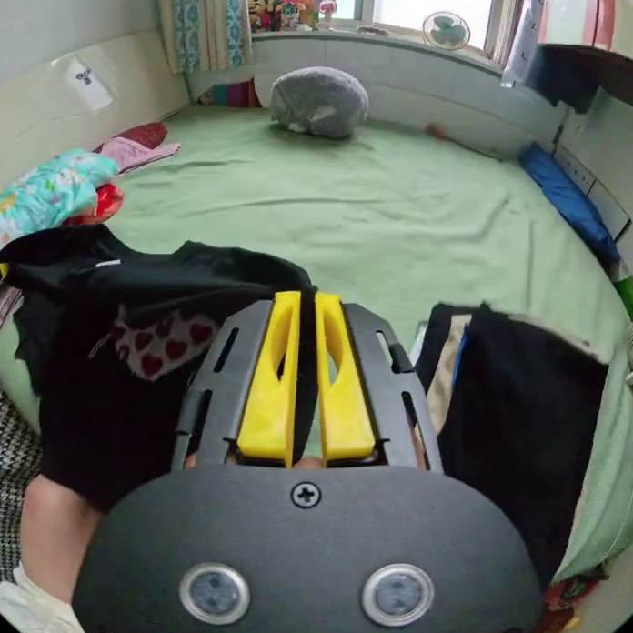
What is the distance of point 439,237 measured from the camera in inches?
21.13

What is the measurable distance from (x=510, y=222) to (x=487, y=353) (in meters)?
0.688

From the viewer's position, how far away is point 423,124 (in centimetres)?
103.3

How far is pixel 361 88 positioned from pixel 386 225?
0.700m

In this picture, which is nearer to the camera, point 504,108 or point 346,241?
point 346,241

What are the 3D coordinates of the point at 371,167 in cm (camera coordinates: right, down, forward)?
(18.7, -49.9, 75.4)

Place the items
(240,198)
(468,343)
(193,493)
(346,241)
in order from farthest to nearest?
(240,198), (346,241), (468,343), (193,493)

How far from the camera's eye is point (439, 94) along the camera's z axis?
0.877 metres

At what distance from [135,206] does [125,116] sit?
794 millimetres

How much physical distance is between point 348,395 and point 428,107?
1512mm

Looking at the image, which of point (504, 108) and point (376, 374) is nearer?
point (376, 374)

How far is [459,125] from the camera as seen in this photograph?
973 mm

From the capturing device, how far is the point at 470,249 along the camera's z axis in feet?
1.716

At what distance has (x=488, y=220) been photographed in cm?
60.0

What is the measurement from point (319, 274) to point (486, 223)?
1.706ft

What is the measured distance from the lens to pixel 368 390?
2.94 inches

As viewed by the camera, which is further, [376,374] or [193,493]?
[376,374]

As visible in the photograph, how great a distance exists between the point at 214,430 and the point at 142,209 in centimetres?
80.8

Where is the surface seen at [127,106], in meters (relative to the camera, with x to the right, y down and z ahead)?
(-0.966, -1.042, 0.783)

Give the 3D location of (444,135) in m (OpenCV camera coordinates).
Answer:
(0.669, -0.928, 1.007)

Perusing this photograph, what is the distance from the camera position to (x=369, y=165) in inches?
30.12

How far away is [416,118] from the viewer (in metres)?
1.021

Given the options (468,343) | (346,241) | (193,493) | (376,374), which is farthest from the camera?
(346,241)
